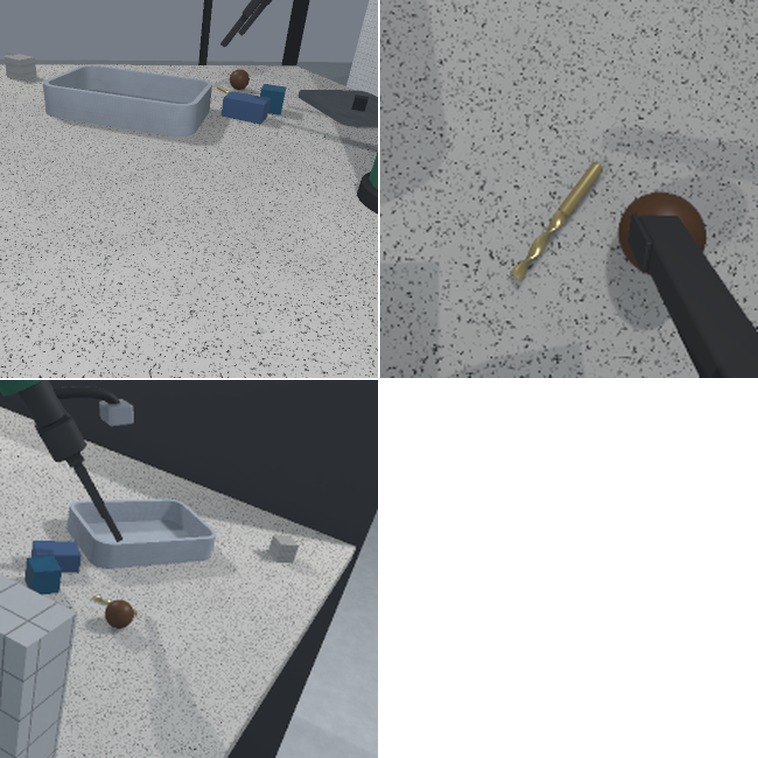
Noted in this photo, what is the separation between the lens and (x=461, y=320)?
0.790ft

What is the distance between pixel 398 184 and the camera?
242 millimetres

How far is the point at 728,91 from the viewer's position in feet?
0.97

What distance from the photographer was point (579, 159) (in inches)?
10.52

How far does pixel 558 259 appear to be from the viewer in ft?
0.84

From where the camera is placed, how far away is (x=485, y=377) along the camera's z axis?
0.788 ft

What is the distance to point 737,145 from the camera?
29.2 cm

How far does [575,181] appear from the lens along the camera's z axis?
265 mm
